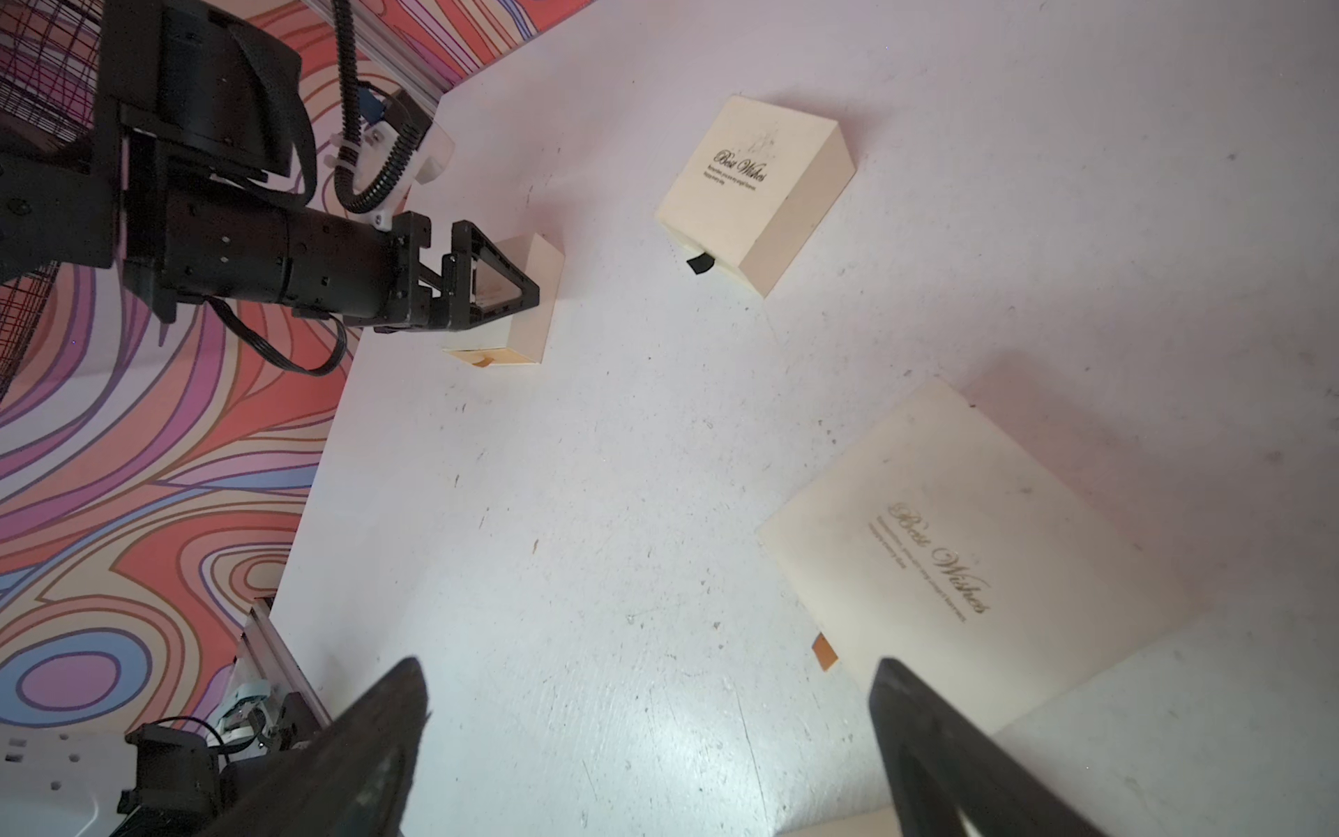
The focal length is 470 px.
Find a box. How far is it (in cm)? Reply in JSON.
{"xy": [769, 169], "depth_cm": 25.1}
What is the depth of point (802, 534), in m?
0.192
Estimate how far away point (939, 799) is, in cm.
8.1
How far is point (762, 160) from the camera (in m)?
0.255
